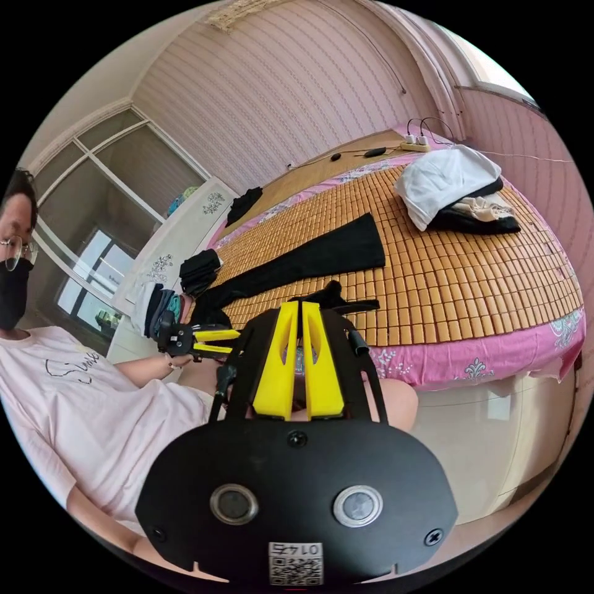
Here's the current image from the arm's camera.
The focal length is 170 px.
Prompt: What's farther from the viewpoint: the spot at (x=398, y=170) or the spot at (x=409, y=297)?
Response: The spot at (x=398, y=170).

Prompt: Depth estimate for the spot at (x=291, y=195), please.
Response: 115.4 centimetres.

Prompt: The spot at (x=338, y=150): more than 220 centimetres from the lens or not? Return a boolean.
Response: False

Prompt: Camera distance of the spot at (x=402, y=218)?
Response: 47.6 centimetres.

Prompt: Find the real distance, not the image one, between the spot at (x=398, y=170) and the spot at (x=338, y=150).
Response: 101.9 centimetres.

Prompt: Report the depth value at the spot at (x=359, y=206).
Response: 63.3 centimetres.

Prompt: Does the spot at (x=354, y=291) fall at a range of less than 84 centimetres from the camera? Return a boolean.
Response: True

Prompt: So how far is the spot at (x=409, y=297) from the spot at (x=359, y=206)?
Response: 47.9 centimetres.

